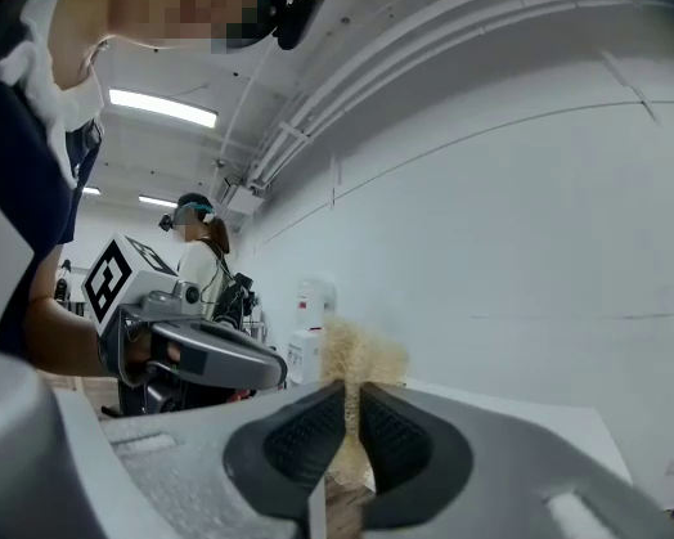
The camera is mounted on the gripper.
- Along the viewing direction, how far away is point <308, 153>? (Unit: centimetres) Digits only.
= 279.7
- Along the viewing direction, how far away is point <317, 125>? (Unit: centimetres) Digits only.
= 186.7
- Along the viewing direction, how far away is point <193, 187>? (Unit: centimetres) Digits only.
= 351.6
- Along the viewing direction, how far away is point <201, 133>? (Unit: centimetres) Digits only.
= 236.8
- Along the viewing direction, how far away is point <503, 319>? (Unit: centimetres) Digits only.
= 80.1
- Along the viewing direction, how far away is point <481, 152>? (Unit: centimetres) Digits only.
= 99.7
